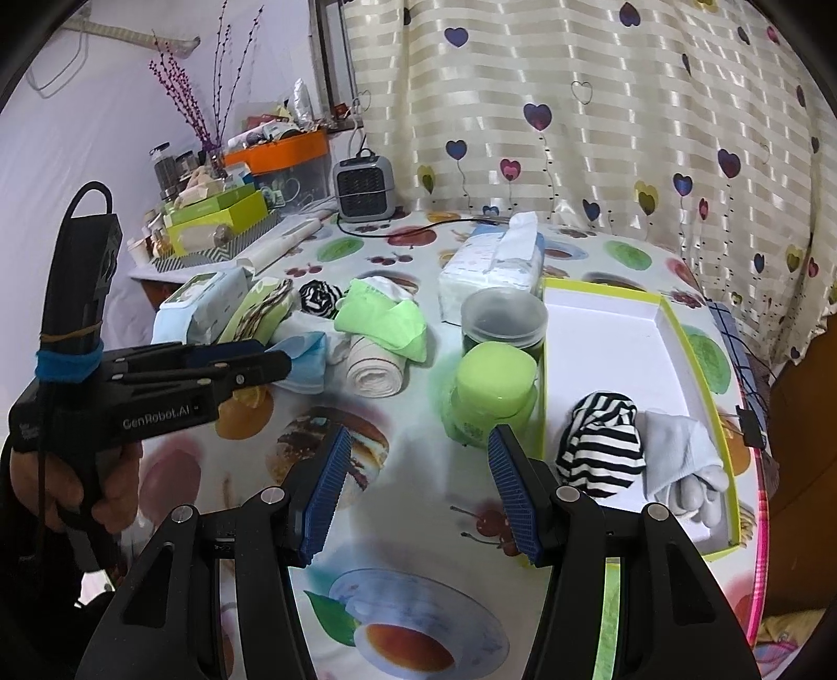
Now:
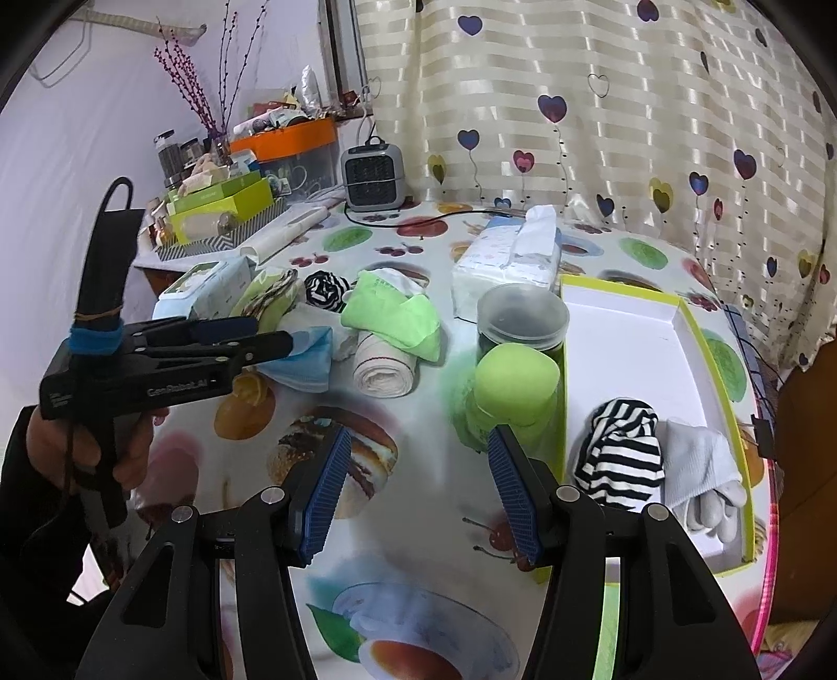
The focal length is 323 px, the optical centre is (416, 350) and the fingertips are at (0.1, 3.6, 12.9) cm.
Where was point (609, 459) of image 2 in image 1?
[587, 446]
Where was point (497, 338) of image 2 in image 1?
[479, 338]
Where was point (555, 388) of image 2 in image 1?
[535, 383]
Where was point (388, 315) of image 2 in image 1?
[378, 319]
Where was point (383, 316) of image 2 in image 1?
[373, 321]
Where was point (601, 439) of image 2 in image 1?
[579, 429]
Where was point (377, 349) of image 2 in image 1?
[368, 351]
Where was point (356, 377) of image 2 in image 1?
[349, 378]
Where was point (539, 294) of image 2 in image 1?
[519, 296]
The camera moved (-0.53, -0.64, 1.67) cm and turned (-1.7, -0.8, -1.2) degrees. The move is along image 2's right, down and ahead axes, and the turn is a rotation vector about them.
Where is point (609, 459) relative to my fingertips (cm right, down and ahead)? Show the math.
Same point in image 1: (587, 446)
Lens distortion: too large to triangulate
Depth ≈ 15.7 cm
Right of the camera ≈ 11.3 cm
Down from the camera ≈ 6.3 cm
Offset = (right, down, depth) - fingertips = (11.3, 6.3, 15.7) - (0.1, 3.6, 12.9) = (11.2, 2.7, 2.8) cm
Between the fingers? no
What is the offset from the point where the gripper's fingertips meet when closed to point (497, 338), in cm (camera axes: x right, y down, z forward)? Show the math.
Same point in image 1: (479, 338)
Lens distortion: small
With the camera's turn undone = (479, 338) rotated by (1.7, 0.8, 1.2) degrees = (484, 330)
Disparity in x = 484 - 497 = -13 px
Pixels from centre = 484 - 416 = 68 px
Depth = (focal length · move right - pixels from centre · move ahead) / disparity = (323 · (-0.53) - 68 · 1.67) / (-13) = (-171.19 - 113.56) / (-13) = -284.75 / (-13) = 21.9 cm
Right of the camera = (x - centre x) · depth / focal length = (497 - 416) · 21.9 / 323 = 5.5 cm
Down from the camera = (y - centre y) · depth / focal length = (338 - 350) · 21.9 / 323 = -0.8 cm
Offset = (right, down, depth) - fingertips = (5.5, -0.8, 21.9) - (0.1, 3.6, 12.9) = (5.4, -4.4, 9.0) cm
Between the fingers? no
